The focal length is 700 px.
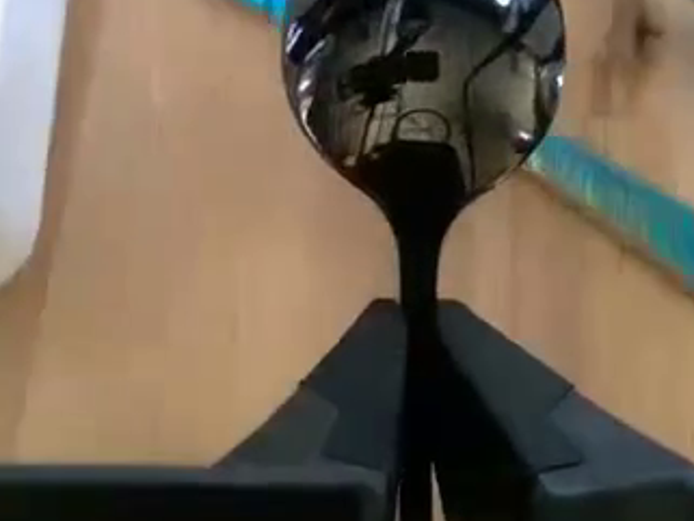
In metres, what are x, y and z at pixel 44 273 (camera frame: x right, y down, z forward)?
(-0.065, 0.003, 0.149)

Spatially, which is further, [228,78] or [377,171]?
[228,78]

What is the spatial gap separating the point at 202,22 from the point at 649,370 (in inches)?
4.99

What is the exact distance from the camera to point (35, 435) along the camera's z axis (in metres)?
0.142

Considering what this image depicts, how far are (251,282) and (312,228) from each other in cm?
1.7

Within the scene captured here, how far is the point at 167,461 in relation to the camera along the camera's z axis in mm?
141

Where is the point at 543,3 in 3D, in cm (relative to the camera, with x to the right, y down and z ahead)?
(2.6, -3.4, 8.9)

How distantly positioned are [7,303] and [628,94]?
146mm

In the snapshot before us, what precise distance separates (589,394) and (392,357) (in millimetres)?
76

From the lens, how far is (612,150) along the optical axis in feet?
0.516

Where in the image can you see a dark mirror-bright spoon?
[426, 31]

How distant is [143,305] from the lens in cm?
14.8

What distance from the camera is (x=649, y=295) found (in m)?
0.150

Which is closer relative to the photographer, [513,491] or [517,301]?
[513,491]

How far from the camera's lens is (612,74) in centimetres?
16.2

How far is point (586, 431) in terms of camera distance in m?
0.068

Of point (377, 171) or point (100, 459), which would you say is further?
point (100, 459)

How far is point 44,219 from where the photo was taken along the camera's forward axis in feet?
0.497
